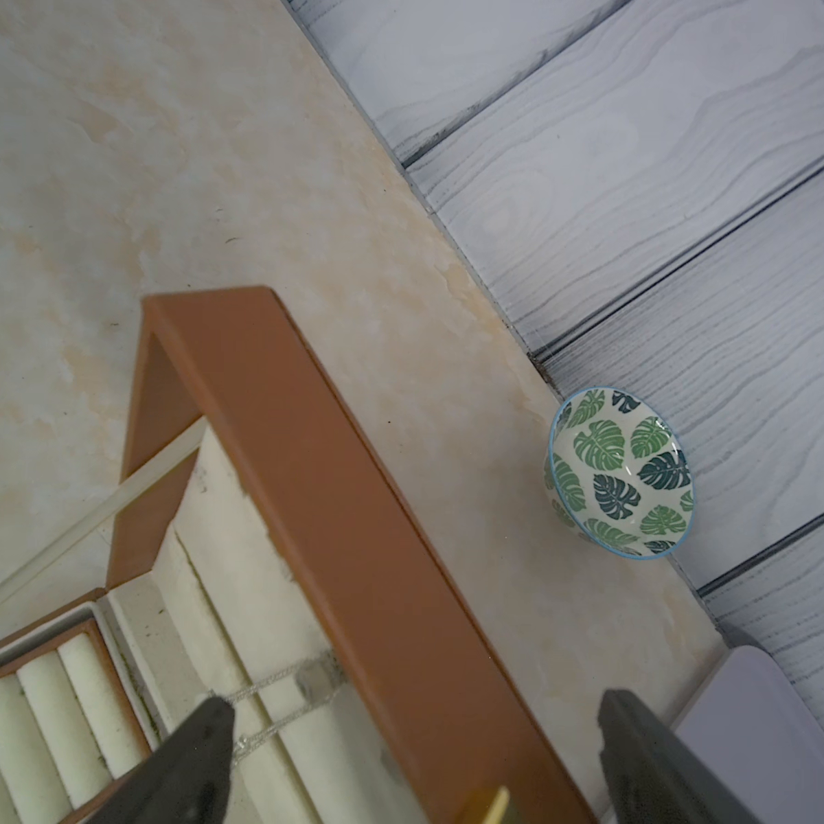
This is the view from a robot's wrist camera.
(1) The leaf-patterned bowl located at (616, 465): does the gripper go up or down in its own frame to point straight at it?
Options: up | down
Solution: down
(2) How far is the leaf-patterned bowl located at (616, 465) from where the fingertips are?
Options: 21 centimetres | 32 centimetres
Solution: 32 centimetres
